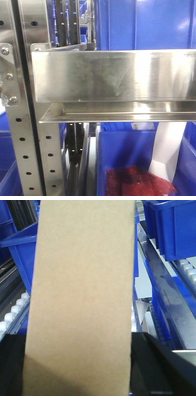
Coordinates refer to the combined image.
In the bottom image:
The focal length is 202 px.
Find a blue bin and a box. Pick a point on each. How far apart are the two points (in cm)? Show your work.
Blue bin: pixel (21, 249), depth ≈ 55.3 cm
Box: pixel (81, 290), depth ≈ 8.8 cm
Gap in the image plane ≈ 18.6 cm
Depth gap = 55.3 - 8.8 = 46.5 cm
Straight-line distance = √(gap in the image plane² + depth gap²) = √(18.6² + 46.5²) = 50.1 cm
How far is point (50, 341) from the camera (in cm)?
8.9
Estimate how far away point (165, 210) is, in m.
0.532
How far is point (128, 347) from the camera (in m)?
0.087
